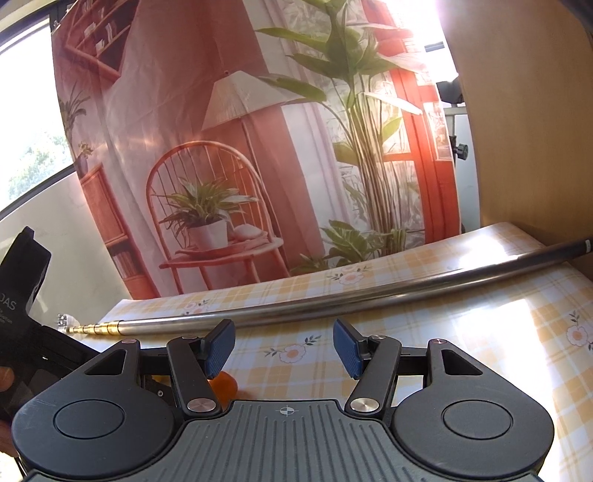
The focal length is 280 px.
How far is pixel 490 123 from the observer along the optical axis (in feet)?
1.169

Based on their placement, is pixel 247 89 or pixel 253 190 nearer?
pixel 247 89

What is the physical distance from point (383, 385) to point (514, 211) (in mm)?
549

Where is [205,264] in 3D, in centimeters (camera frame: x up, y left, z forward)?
(-1.7, 26.2, 88.9)

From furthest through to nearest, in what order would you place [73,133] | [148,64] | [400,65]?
[73,133] > [148,64] > [400,65]

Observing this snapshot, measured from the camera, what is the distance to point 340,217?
0.715 metres

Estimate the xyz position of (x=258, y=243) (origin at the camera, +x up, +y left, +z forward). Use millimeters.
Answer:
(45, 77, 808)

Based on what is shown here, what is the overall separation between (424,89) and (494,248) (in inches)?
16.30

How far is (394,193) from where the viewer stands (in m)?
0.640

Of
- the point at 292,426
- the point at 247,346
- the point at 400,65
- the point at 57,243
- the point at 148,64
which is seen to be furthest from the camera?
the point at 57,243

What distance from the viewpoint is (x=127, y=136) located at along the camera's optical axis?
0.728 meters

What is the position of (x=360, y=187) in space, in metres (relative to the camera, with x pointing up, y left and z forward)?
(0.180, -0.189, 0.660)

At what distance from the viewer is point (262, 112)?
2.053 ft

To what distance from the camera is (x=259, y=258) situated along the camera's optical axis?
0.829m

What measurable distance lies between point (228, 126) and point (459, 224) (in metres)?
0.657

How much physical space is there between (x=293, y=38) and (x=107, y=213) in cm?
86.5

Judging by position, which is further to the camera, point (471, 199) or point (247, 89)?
point (471, 199)

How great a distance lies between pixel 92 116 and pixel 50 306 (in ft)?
3.200

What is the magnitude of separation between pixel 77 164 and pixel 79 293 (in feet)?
2.204

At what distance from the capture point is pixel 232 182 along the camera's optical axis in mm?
737

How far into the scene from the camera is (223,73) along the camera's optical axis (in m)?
0.589

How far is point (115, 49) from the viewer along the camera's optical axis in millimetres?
583

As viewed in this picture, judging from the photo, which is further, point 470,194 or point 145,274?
point 145,274
